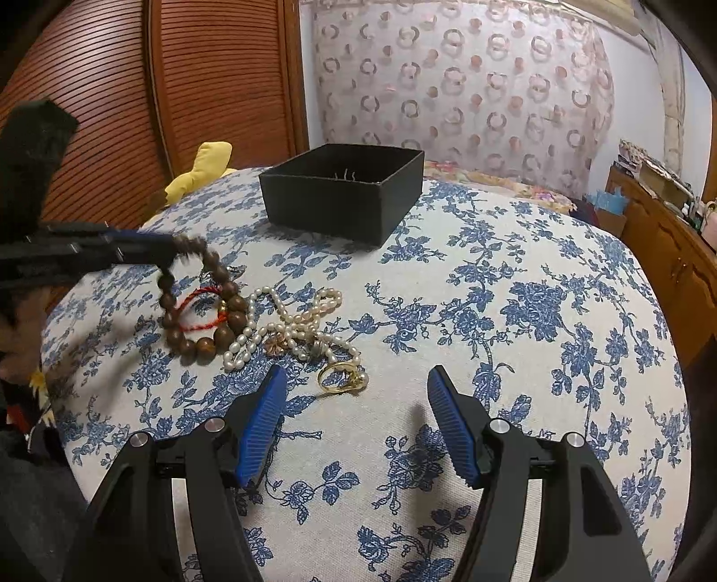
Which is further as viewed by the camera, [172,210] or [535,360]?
[172,210]

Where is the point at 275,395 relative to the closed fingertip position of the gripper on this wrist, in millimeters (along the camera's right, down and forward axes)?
(-34, 1, -25)

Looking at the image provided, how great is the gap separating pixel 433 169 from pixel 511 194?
16.42 inches

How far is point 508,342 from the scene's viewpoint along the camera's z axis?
0.152 meters

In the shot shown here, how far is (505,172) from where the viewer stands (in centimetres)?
167.9

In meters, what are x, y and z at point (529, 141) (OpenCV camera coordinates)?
(1.222, -1.141, 1.434)

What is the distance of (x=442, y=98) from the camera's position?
151.4cm

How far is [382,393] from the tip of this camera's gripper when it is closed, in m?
0.018

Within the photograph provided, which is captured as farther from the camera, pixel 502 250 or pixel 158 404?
pixel 502 250

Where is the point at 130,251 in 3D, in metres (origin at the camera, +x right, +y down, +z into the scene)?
(-0.130, -0.029, 0.117)

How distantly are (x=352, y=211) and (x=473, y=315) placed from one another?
0.408ft

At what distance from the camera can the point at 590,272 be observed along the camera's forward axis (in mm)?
196

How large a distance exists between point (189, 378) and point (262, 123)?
4.164 ft

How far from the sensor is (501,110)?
4.550 feet

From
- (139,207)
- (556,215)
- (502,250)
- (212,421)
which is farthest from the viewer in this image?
(139,207)

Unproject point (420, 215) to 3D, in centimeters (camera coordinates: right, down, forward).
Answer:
(6.5, -8.9, 27.0)

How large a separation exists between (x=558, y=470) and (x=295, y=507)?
0.341 feet

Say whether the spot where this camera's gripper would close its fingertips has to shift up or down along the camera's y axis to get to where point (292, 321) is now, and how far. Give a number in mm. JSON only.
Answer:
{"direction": "up", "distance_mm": 24}

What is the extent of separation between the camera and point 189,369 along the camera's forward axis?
150 mm

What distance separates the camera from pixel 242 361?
0.151m

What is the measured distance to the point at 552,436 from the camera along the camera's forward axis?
0.105 meters

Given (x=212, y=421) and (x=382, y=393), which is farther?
(x=382, y=393)

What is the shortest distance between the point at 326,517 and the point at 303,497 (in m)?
0.014

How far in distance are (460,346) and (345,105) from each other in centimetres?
231.2

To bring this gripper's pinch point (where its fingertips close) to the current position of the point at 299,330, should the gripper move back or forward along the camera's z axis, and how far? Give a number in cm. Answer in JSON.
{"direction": "forward", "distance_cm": 3.7}

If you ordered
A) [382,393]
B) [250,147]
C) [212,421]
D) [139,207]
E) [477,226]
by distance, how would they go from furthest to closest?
[250,147] > [139,207] > [477,226] > [382,393] > [212,421]

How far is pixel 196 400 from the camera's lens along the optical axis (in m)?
0.134
